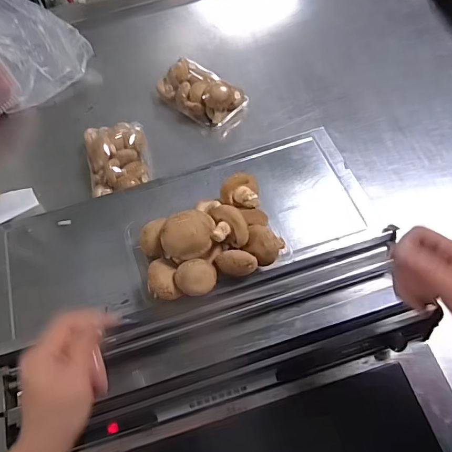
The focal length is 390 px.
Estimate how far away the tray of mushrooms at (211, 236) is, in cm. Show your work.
Opposite edges: (145, 274), (268, 217)
True span ≈ 15.6 cm
Span in pixels = √((268 − 145)² + (274 − 217)²) = 136 px
Distance from the camera = focal length × true span ÷ span in pixels = 390 × 15.6 ÷ 136 = 44.7 cm
